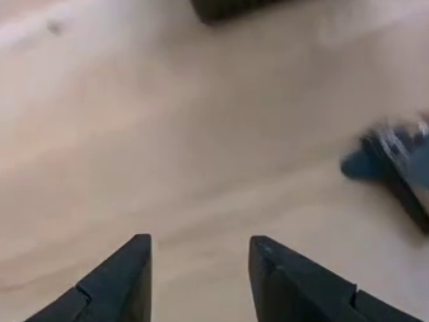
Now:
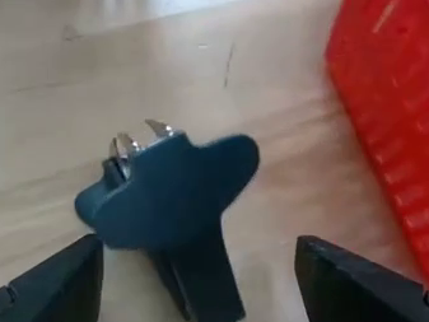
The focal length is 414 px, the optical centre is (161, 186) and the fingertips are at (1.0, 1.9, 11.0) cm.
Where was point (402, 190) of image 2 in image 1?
out of view
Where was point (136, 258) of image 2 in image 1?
[375, 191]
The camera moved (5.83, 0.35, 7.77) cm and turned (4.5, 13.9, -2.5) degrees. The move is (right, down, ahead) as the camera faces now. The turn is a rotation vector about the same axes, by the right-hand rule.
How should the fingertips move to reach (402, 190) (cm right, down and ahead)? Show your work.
Same point in image 1: out of view, so can't triangulate
Depth by eye ≈ 12.0 cm
Right of the camera = (x - centre x) × depth / focal length = (402 - 161) × 12.0 / 414 = 7.0 cm
Down from the camera = (y - centre y) × depth / focal length = (190 - 186) × 12.0 / 414 = 0.1 cm
From the fingertips = (right, down, depth) - fingertips = (7.0, 0.1, 12.0) - (1.0, 1.9, 11.0) = (6.0, -1.8, 1.0) cm
Between the fingers? no
